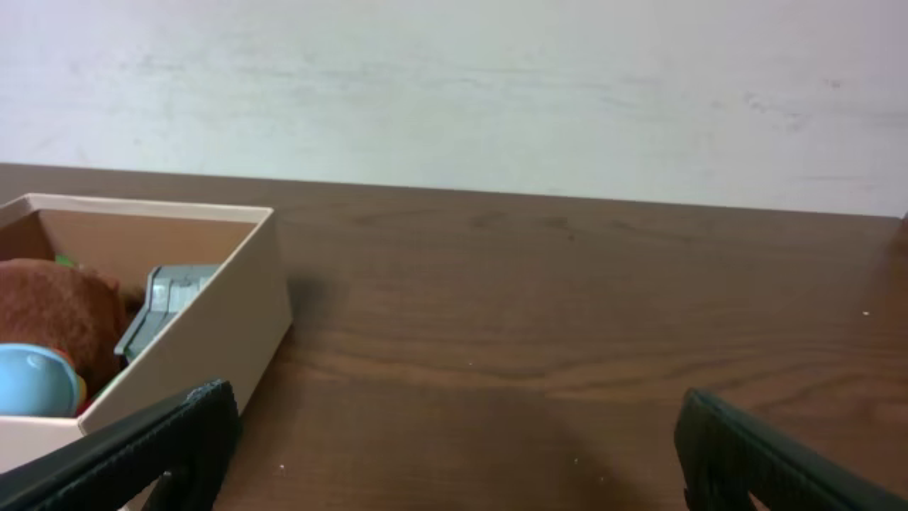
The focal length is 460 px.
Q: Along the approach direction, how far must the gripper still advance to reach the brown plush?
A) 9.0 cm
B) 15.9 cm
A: B
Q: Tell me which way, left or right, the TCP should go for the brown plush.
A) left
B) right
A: A
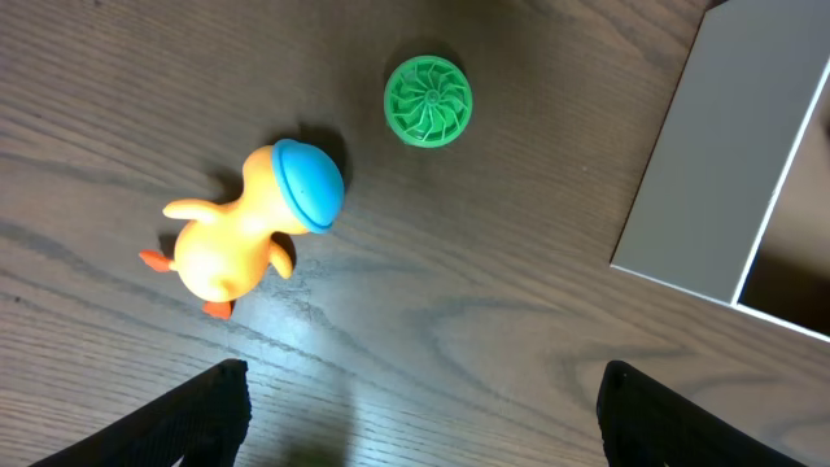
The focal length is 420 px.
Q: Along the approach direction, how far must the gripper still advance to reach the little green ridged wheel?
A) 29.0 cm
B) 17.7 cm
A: B
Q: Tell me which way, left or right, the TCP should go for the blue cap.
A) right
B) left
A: B
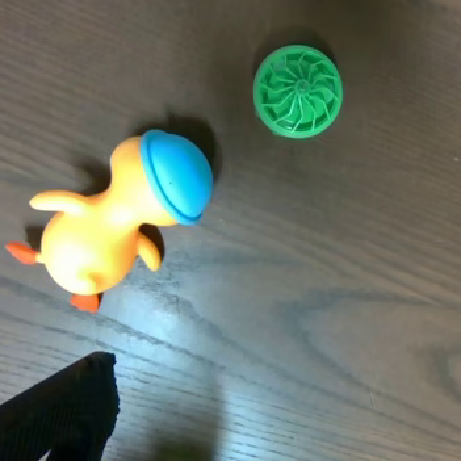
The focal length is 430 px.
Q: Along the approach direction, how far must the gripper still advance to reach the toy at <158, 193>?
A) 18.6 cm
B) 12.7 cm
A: B
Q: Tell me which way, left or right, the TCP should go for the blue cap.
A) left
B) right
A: A
